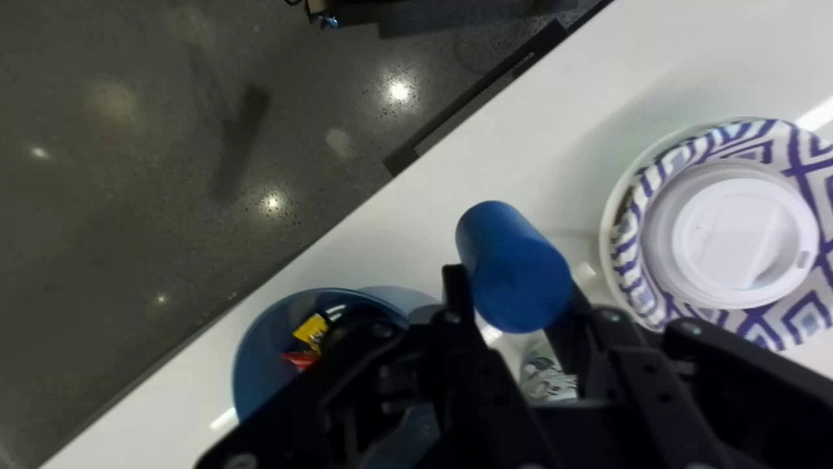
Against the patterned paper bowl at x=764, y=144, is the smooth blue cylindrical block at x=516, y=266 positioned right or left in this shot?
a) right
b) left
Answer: b
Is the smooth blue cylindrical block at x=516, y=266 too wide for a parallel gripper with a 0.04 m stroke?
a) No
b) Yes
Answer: a
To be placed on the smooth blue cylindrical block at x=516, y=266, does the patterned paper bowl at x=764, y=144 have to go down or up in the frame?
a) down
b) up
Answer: a
